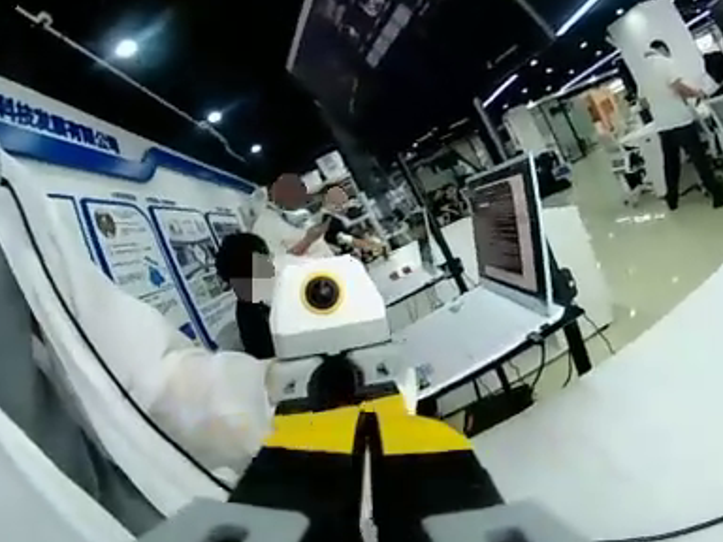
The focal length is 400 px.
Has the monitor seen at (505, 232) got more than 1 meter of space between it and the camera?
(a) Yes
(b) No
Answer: b
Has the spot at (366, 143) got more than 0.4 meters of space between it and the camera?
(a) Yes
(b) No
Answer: a
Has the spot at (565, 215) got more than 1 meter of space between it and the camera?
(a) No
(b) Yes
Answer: b
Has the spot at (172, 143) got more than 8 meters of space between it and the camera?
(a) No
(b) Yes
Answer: a
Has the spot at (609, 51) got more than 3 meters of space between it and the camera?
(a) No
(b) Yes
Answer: b
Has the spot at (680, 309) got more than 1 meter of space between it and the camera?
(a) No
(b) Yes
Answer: a
